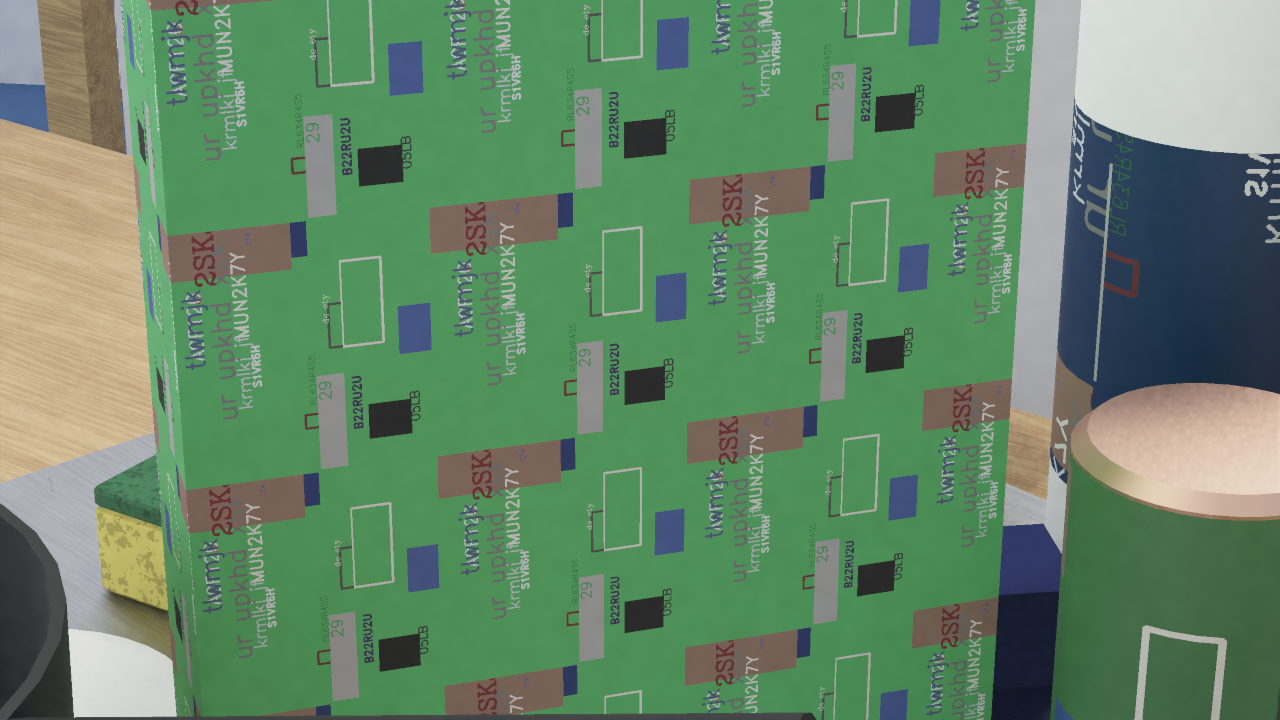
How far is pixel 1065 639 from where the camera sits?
0.684m

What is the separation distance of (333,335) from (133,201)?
0.564 m

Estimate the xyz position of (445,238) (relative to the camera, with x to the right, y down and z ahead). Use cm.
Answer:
(-4.4, -2.8, 60.7)

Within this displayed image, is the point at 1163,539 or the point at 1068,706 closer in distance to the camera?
the point at 1163,539

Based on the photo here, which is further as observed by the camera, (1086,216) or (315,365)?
(1086,216)

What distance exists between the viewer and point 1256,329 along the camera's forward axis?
751 mm

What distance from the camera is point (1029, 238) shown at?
1189 mm

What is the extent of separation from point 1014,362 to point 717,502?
22.83 inches

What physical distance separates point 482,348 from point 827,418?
92mm

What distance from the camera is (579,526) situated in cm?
64.7

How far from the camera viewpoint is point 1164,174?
74.1 centimetres

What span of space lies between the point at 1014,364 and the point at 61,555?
51.5 cm

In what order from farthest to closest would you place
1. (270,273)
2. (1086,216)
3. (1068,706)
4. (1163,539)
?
(1086,216), (1068,706), (1163,539), (270,273)

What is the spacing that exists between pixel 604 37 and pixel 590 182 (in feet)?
0.113

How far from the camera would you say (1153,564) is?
2.128 ft

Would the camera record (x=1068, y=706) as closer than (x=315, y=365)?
No

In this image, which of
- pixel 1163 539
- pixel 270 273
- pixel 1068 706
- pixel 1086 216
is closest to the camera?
pixel 270 273

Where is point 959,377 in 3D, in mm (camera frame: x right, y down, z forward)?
(80, 4, 665)

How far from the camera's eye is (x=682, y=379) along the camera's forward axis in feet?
2.101

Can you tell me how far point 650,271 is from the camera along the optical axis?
0.627 meters

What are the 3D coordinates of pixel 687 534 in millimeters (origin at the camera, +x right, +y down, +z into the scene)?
(12, 43, 657)

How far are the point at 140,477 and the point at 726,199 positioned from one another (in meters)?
0.268

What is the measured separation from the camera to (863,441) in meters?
0.663
